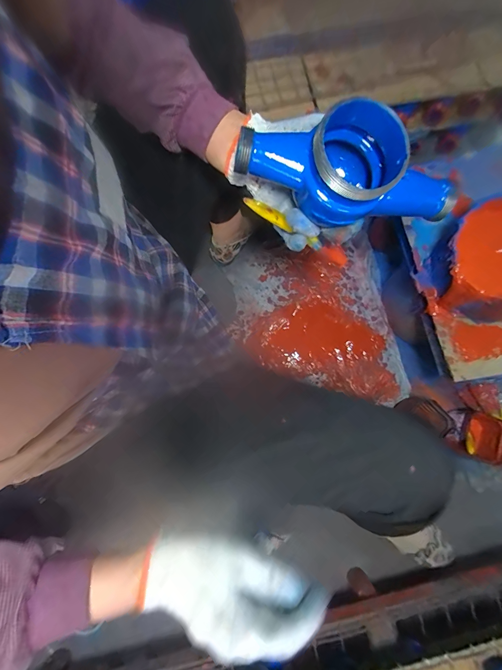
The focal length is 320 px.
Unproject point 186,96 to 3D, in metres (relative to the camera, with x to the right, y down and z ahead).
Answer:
(-0.067, -0.248, 0.334)

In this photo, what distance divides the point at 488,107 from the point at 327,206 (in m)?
0.851

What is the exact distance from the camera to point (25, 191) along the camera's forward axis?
148 mm

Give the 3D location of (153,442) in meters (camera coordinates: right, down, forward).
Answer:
(-0.104, 0.113, 0.339)

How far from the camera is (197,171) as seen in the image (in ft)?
1.424

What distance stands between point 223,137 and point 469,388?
69.1cm

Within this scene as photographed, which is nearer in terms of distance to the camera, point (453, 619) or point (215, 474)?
point (215, 474)

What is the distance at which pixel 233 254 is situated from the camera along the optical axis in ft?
2.514

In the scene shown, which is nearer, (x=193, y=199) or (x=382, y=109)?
(x=382, y=109)

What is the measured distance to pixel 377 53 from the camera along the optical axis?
25.73 inches

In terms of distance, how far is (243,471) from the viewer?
326 mm

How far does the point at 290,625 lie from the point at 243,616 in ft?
0.119

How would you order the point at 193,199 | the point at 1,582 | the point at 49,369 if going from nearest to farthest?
the point at 49,369 → the point at 1,582 → the point at 193,199

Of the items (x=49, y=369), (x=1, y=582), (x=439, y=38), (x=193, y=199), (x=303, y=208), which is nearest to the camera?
(x=49, y=369)

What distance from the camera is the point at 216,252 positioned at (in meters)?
0.747

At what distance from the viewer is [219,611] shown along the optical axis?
243mm

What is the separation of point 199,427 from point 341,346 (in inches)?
18.32

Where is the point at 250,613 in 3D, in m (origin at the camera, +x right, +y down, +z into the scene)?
(0.000, 0.212, 0.245)

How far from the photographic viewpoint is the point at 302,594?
10.18 inches

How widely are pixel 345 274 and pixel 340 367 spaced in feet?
0.731

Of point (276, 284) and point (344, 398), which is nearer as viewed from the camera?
point (344, 398)

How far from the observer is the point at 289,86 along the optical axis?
666mm

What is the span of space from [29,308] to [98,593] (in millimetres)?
241
